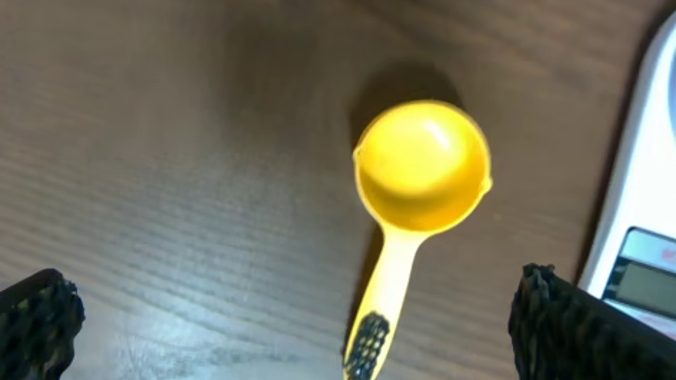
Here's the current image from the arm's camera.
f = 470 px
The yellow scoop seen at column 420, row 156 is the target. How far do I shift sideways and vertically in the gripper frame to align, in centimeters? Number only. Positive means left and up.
-6.6, -4.7
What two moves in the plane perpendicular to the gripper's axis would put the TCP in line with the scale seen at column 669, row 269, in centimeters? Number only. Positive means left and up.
-19.3, -9.4
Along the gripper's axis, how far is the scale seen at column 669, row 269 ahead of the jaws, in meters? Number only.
0.113
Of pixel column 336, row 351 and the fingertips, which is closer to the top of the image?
the fingertips
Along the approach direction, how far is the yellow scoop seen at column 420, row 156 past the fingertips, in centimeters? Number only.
14.8
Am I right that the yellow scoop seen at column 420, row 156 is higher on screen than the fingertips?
yes
